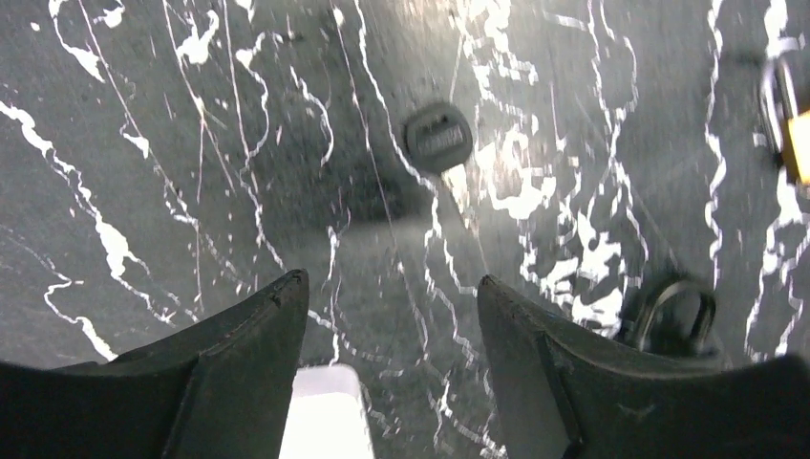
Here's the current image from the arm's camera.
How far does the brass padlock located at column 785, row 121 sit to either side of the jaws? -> right: 17.6 centimetres
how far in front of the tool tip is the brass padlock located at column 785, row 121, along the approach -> about 7.4 centimetres
